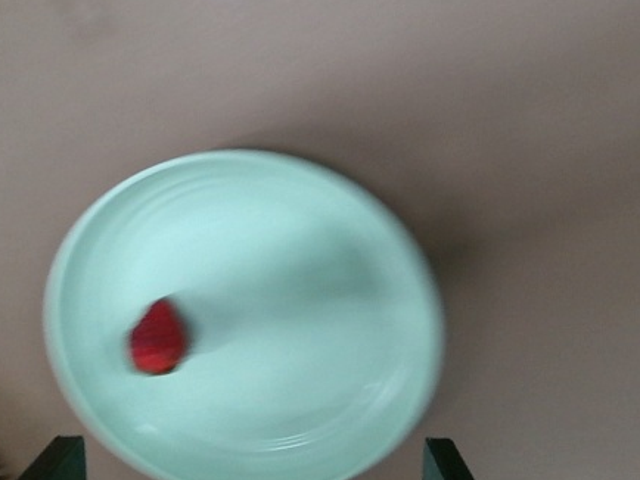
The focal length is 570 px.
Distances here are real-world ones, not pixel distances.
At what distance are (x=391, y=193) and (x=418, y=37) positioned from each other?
0.243 feet

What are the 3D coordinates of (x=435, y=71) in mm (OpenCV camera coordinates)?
(53, -78, 266)

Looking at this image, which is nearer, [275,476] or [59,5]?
[59,5]

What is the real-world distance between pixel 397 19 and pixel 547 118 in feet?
0.28

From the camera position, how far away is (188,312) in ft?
0.99

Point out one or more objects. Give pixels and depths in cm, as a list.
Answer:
- round pale mint-green plate (303,301): 30.0 cm

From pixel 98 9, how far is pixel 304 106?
0.11 meters

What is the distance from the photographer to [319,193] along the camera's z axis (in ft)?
0.90

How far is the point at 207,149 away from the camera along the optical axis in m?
0.28

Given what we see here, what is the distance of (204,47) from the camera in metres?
0.26

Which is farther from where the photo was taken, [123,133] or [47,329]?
[47,329]

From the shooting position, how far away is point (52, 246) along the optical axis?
0.30m

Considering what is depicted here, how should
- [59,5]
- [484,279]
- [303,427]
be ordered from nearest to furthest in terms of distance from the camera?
[59,5]
[484,279]
[303,427]

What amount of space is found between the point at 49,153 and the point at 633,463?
363mm

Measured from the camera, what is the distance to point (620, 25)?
258mm

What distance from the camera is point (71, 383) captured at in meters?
0.29

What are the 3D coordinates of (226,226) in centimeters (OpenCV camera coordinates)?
(-4.8, -0.7, 28.7)

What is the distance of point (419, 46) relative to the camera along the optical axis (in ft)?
0.86
